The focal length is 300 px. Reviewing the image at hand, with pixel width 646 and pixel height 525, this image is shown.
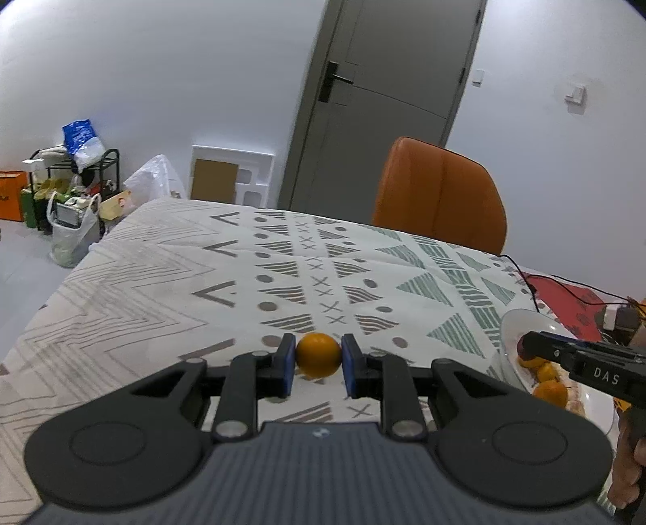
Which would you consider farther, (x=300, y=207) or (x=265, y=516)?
(x=300, y=207)

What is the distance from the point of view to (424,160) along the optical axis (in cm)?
73.7

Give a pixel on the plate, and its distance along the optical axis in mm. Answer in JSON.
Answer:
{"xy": [513, 327], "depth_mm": 311}

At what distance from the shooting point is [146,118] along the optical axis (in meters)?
1.313

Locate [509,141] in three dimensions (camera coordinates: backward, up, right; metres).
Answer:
(-1.109, 0.600, 0.889)

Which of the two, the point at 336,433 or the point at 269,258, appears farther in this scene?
the point at 269,258

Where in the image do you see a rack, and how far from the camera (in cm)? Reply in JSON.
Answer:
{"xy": [73, 178], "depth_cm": 124.6}

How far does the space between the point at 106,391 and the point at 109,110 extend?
180.7 centimetres

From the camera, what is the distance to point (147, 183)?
130.7 centimetres

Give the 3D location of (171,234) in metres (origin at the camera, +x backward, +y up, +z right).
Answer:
(-0.352, 0.045, -0.191)

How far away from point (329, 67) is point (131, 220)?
1424 mm

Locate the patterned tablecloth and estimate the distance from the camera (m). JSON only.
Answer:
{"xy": [250, 283], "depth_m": 0.310}

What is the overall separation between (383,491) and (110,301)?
0.281 m

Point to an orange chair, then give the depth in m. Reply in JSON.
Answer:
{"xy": [440, 198], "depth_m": 0.801}

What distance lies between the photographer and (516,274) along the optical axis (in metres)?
0.502

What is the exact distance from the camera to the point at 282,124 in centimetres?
148.2

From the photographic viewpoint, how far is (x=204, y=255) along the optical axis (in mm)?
333

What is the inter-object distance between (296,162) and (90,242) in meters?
1.231

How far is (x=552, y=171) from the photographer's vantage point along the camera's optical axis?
0.877 meters

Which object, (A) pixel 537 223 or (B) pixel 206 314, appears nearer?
(B) pixel 206 314

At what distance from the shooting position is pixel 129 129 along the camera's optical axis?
1.323 metres
